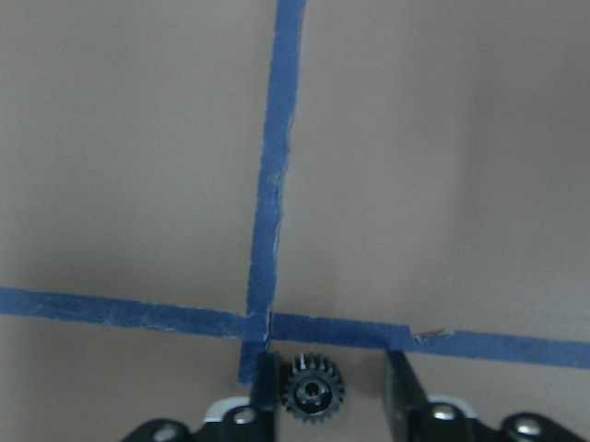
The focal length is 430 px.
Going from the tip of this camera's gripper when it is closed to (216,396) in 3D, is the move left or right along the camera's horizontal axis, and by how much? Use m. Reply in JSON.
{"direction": "left", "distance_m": 0.042}

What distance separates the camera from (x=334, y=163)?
0.15m

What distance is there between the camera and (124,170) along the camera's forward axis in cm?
15.0

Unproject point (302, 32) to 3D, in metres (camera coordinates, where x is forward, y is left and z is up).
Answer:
(0.146, -0.002, 0.065)

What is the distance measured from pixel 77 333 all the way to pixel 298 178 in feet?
0.32

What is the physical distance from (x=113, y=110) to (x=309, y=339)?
10.6 cm

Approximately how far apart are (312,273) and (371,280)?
0.02 meters

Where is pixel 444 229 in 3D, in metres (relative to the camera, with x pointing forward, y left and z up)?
(0.152, -0.052, -0.002)

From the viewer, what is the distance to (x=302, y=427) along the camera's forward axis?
157mm

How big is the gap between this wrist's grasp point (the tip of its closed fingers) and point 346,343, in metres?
0.02

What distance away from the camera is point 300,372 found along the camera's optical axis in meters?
0.15

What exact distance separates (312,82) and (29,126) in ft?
0.33

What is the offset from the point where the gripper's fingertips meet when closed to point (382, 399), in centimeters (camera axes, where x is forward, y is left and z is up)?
(-0.3, -1.9, -0.7)

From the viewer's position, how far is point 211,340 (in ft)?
0.51

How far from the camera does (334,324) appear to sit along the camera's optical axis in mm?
155

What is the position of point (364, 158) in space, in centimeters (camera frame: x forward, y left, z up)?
(15.0, -2.4, 2.2)

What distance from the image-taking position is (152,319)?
15.4 centimetres

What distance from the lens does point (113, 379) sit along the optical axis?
0.15m

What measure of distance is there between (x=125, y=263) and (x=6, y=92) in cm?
7.2

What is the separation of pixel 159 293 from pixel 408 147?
0.336 ft

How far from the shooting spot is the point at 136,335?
6.07 inches
